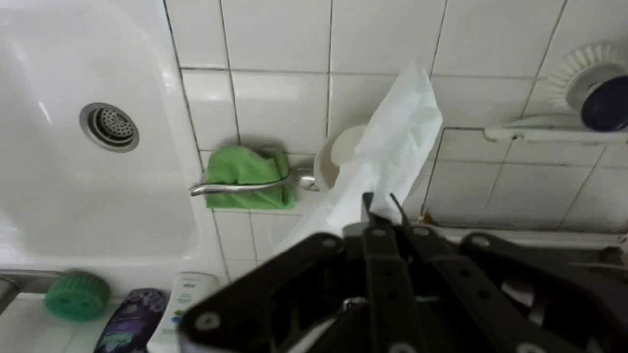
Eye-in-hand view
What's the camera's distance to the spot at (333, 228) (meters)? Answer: 0.174 meters
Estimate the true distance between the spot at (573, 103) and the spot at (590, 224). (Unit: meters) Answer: 0.249 meters
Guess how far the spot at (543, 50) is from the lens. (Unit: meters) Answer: 0.371 meters
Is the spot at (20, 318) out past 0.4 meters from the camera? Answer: yes
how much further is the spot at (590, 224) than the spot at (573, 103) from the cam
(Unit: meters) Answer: 0.153 meters
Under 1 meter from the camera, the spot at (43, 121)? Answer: yes
